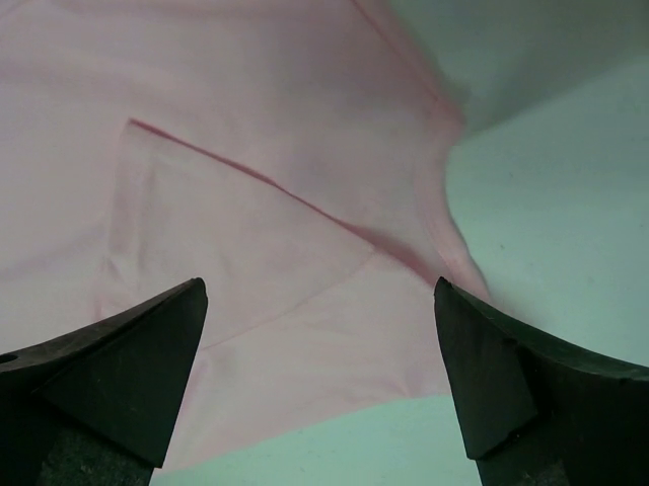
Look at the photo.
(1) depth of the sleeve at (x=304, y=304)
Solution: It's 0.239 m away.
(2) Compute the depth of the spot at pixel (x=279, y=184) in camera coordinates.
Solution: It's roughly 0.195 m from the lens.
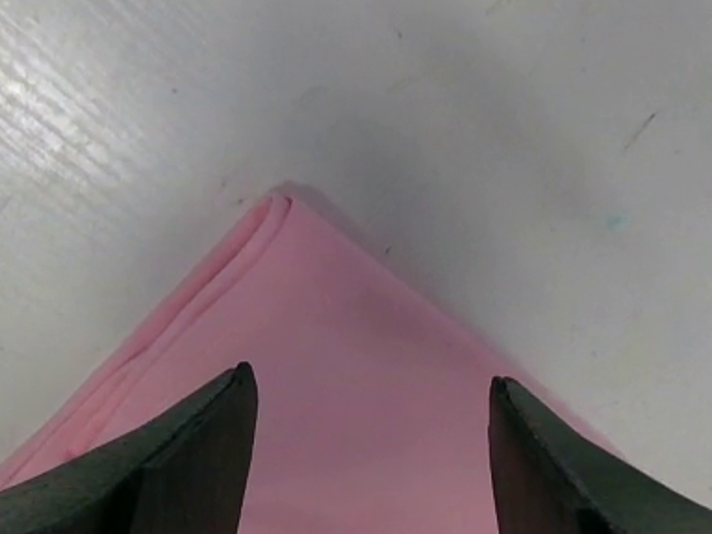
(3) depth of the spot at pixel (x=661, y=99)
Solution: It's 0.236 m away.
(4) Compute the depth of the spot at pixel (x=306, y=477) in camera coordinates.
Solution: It's roughly 0.273 m from the lens.
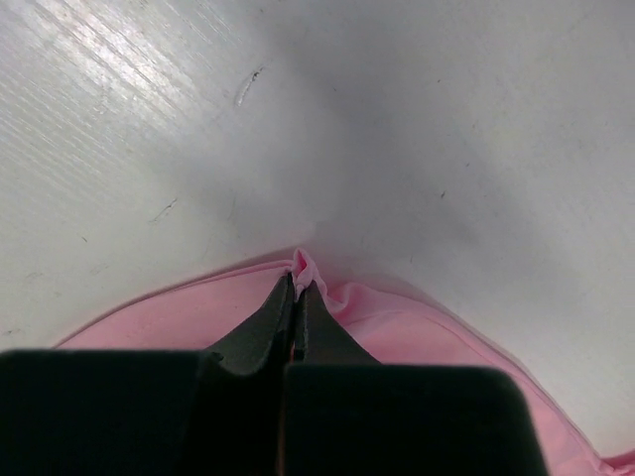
(5) depth of the pink t-shirt at (x=304, y=267)
Solution: It's 0.159 m away.
(6) Compute the depth of the spot at pixel (x=484, y=329) in camera coordinates.
Solution: It's roughly 0.198 m from the lens.
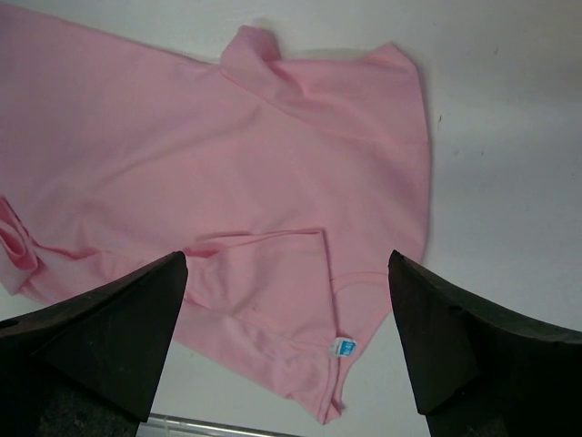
(7) depth of the spot at pixel (x=228, y=52)
Solution: It's 0.300 m away.
(8) Compute the depth of the label at (x=343, y=349) in camera coordinates.
Solution: It's roughly 0.383 m from the lens.
